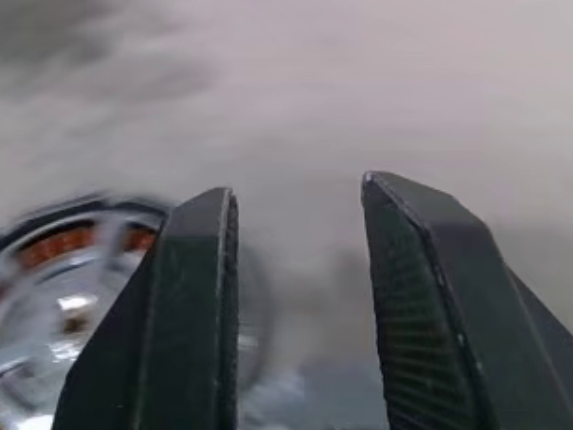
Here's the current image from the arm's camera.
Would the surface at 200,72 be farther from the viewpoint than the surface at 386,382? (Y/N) Y
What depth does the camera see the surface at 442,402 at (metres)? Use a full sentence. From where the picture was taken, the surface at 442,402 is about 0.070 m away.
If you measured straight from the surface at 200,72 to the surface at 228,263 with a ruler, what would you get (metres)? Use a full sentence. Taking depth into account, the surface at 200,72 and the surface at 228,263 are 0.212 m apart.
